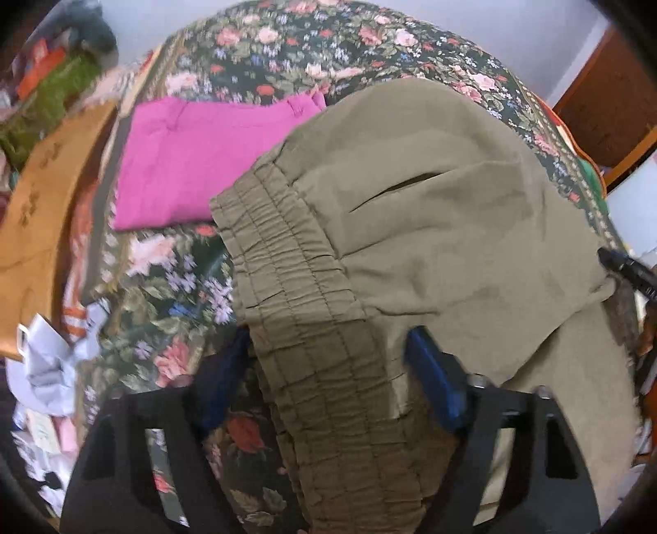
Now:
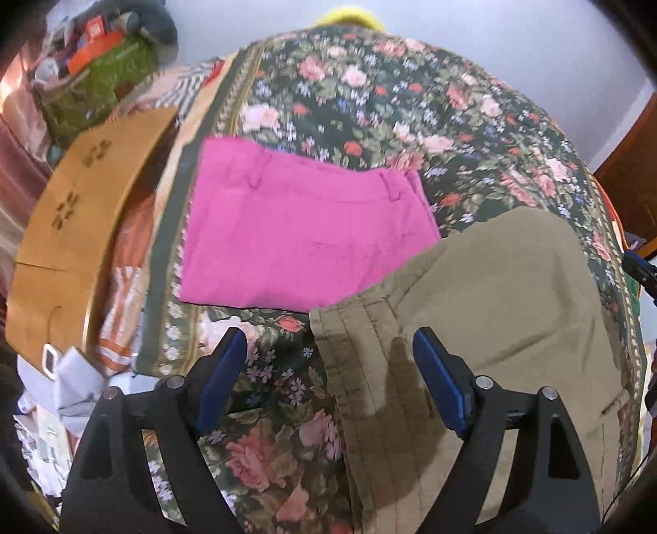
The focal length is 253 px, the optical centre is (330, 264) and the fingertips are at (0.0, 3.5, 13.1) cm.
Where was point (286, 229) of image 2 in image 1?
[198, 154]
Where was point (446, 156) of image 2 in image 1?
[350, 75]
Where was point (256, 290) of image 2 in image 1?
[174, 205]
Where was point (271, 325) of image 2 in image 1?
[188, 233]
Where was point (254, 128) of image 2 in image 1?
[176, 90]
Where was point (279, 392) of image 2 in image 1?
[203, 302]
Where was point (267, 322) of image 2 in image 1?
[184, 231]
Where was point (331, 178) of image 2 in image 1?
[241, 112]
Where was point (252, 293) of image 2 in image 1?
[171, 208]
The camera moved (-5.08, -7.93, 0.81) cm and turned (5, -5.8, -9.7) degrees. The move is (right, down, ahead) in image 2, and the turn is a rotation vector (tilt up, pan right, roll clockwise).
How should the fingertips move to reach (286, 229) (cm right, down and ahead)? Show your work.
Same point in image 1: (198, 154)
Lens distortion: too large to triangulate
Depth ≈ 22.5 cm
Right of the camera = (x - centre x) * depth / focal length = (286 - 330) * 22.5 / 253 = -3.9 cm
Down from the camera = (y - centre y) * depth / focal length = (229 - 264) * 22.5 / 253 = -3.1 cm
From the fingertips = (right, down, depth) - fingertips = (-3.9, -3.1, 22.5) - (0.0, 3.5, 13.1) = (-3.9, -6.6, 9.4) cm
Would closing now pinch that exact spot? no
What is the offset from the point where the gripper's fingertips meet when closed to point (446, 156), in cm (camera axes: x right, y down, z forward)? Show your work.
Same point in image 1: (350, 75)
Lens distortion: too large to triangulate
Depth ≈ 26.8 cm
Right of the camera ≈ 14.4 cm
Down from the camera ≈ -13.3 cm
From the fingertips = (right, down, depth) - fingertips = (14.4, -13.3, 26.8) - (0.0, 3.5, 13.1) = (14.4, -16.8, 13.7) cm
Would closing now pinch that exact spot? no
